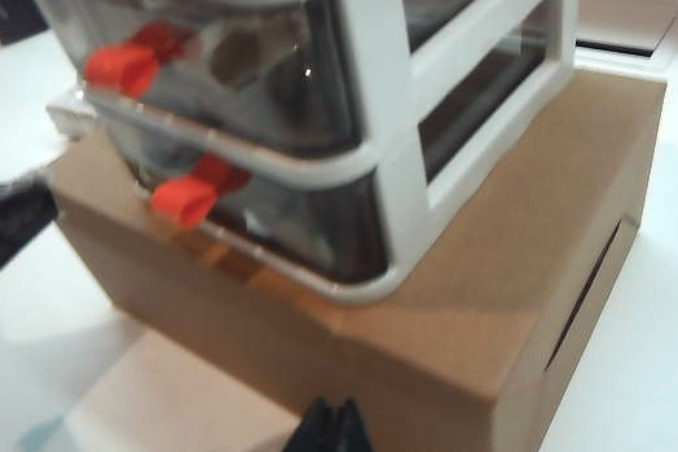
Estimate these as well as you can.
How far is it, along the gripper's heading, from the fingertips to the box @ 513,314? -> Around 0.07 meters.
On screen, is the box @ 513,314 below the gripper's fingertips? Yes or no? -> No.
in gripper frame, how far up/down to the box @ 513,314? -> Down 0.04 meters.
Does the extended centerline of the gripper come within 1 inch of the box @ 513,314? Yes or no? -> No.
